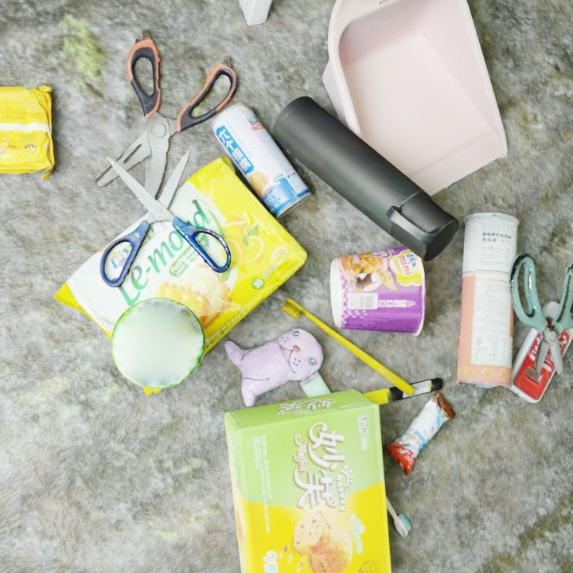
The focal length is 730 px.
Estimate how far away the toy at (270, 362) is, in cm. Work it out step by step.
Opposite edges: (230, 361), (321, 345)
Real span across the line of sight ≈ 10.6 cm
Apparent span = √((321 - 230)² + (361 - 345)²) = 92 px
Depth = focal length · real span / apparent span = 730 · 10.6 / 92 = 84.1 cm
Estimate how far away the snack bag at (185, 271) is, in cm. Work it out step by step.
Opposite edges: (109, 338), (263, 205)
Real span across the line of sight ≈ 22.7 cm
Apparent span = √((263 - 109)² + (338 - 205)²) = 203 px
Depth = focal length · real span / apparent span = 730 · 22.7 / 203 = 81.6 cm
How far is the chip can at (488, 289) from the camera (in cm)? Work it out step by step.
Opposite edges: (493, 212), (484, 387)
Real span across the line of sight ≈ 22.1 cm
Apparent span = √((493 - 484)² + (387 - 212)²) = 175 px
Depth = focal length · real span / apparent span = 730 · 22.1 / 175 = 92.2 cm
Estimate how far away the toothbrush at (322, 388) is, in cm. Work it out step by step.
Opposite edges: (308, 376), (410, 530)
Real span across the line of sight ≈ 21.8 cm
Apparent span = √((410 - 308)² + (530 - 376)²) = 185 px
Depth = focal length · real span / apparent span = 730 · 21.8 / 185 = 86.0 cm
